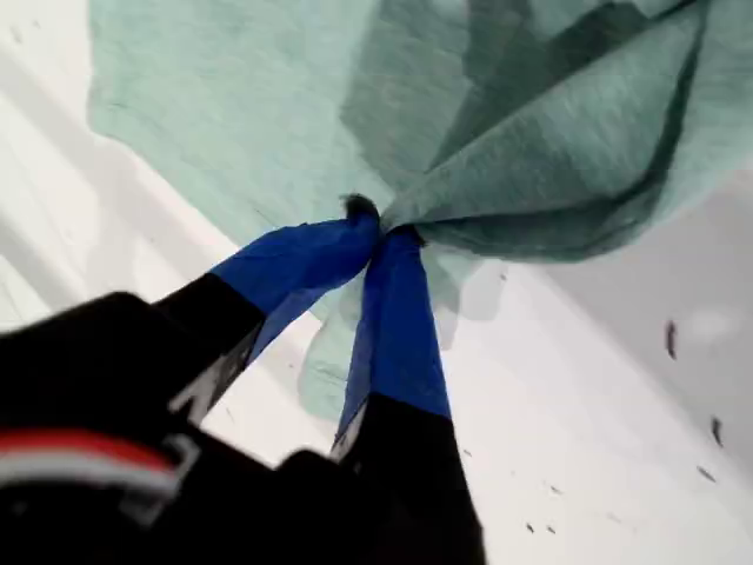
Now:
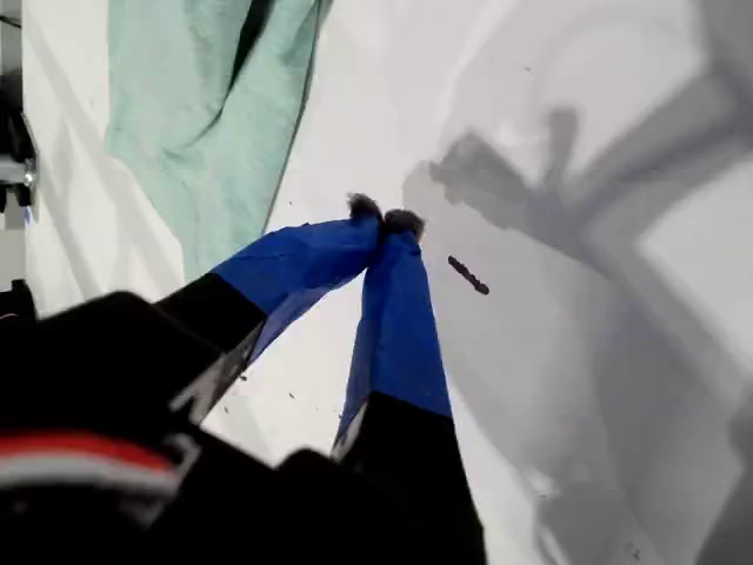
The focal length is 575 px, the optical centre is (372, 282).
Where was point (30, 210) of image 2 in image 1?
out of view
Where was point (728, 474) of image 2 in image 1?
out of view
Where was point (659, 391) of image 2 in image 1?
out of view
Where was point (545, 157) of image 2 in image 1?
out of view
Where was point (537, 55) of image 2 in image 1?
out of view
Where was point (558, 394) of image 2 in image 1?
out of view
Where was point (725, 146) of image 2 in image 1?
out of view
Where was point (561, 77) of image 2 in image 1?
out of view
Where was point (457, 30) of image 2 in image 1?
out of view
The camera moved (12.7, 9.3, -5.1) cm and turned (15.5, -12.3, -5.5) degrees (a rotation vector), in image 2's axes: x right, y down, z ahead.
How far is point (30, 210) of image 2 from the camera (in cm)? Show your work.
Same point in image 1: out of view, so can't triangulate
Depth by eye: about 76.4 cm
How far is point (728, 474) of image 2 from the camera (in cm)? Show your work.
Same point in image 1: out of view, so can't triangulate
Depth by eye: about 14.5 cm
